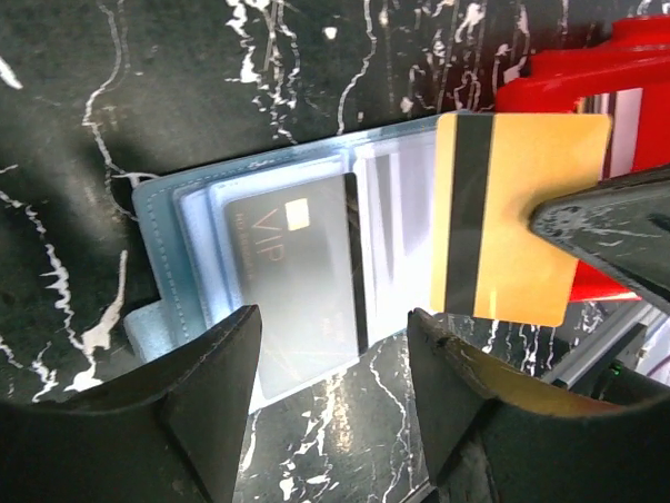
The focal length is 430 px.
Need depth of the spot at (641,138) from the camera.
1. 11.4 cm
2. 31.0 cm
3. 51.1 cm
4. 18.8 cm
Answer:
2
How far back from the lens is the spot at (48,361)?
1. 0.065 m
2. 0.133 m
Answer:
2
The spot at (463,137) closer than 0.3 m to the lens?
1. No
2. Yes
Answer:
2
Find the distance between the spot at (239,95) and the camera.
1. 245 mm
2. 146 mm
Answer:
2
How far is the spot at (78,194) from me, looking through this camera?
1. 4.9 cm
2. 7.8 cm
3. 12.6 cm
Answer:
3
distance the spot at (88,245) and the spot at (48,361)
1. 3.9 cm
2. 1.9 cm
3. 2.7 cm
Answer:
1
